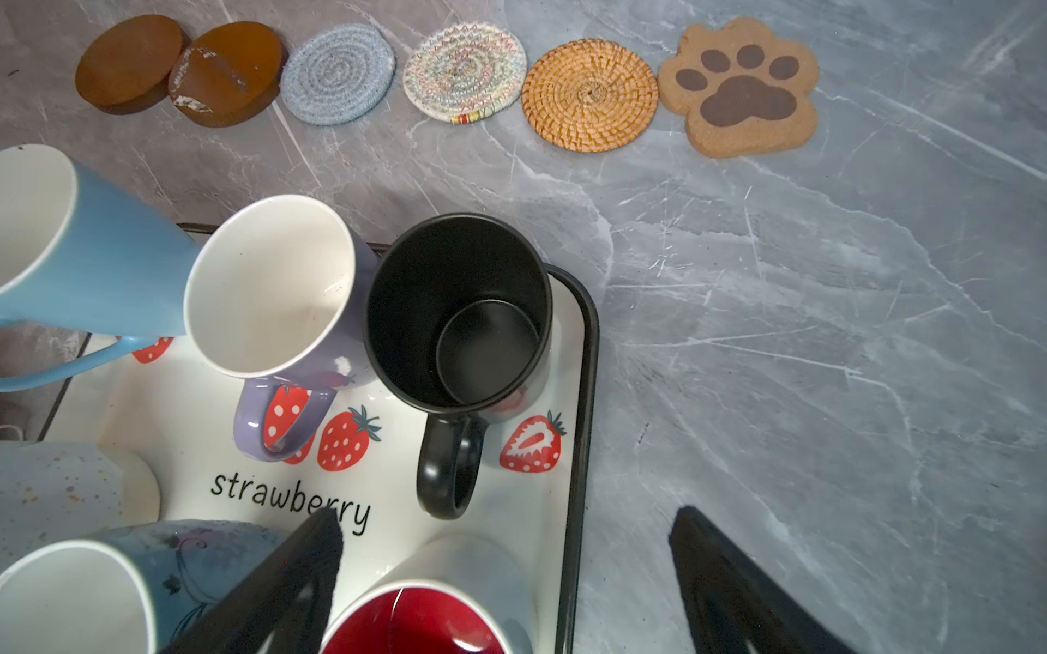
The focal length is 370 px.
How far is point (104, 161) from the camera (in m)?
0.33
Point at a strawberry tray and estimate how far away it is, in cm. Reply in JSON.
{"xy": [154, 405], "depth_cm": 25.5}
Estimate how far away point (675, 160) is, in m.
0.28
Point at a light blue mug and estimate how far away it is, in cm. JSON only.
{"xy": [96, 260], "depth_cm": 18.9}
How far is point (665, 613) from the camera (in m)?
0.20
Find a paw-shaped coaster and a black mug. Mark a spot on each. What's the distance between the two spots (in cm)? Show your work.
Paw-shaped coaster: pixel (739, 80), depth ≈ 28.3 cm
Black mug: pixel (459, 301), depth ≈ 23.6 cm
Offset across the image ≈ 26.5 cm
Depth offset = 28.3 - 23.6 = 4.7 cm
Total distance = √(offset across the image² + depth offset²) = √(26.5² + 4.7²) = 26.9 cm
